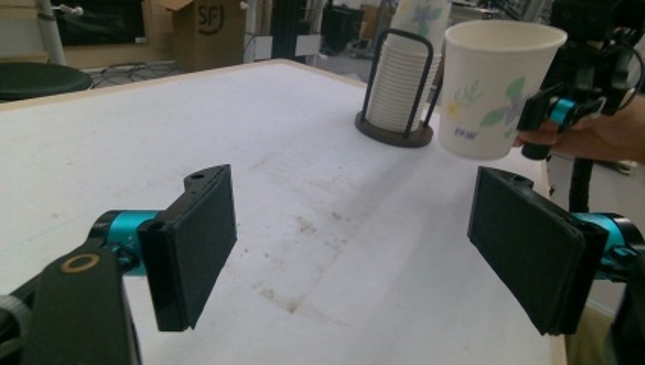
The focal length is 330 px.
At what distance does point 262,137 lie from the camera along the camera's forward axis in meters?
0.378

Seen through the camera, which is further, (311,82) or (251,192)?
(311,82)

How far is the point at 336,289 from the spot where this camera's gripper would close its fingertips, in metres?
0.115

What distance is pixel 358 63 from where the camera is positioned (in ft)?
11.946

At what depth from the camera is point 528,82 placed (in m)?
0.203

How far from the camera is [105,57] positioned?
7.920ft

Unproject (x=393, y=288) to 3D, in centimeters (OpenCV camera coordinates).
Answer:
(4.7, 7.0, 22.0)

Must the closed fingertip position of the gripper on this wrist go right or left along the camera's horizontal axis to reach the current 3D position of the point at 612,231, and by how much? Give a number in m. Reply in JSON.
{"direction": "right", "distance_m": 0.055}

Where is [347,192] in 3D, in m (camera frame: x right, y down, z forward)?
(0.023, 0.009, 0.310)

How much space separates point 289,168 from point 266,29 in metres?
2.443

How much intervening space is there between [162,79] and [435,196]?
42.0 cm

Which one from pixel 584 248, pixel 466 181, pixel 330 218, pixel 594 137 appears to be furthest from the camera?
pixel 466 181

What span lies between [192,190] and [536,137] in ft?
1.060

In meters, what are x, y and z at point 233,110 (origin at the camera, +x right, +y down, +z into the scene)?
(-0.117, -0.095, 0.433)

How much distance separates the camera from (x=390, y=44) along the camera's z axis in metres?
0.389

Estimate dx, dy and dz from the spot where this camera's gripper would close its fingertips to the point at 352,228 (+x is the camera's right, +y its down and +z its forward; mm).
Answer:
(14, 30, 151)

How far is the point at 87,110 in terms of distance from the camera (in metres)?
0.365

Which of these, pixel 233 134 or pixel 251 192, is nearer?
pixel 251 192

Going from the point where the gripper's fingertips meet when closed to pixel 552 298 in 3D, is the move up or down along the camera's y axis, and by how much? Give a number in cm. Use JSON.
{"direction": "down", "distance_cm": 1.8}

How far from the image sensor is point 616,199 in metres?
1.929

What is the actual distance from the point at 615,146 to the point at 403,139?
204 millimetres

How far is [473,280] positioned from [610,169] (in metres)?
2.880

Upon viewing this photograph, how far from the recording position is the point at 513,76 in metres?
0.198

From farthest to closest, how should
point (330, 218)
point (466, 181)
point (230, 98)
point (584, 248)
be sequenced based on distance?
point (230, 98)
point (466, 181)
point (330, 218)
point (584, 248)

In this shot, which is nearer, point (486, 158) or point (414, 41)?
point (486, 158)

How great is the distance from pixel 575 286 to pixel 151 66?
121.69 inches

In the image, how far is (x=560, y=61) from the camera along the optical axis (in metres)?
0.262
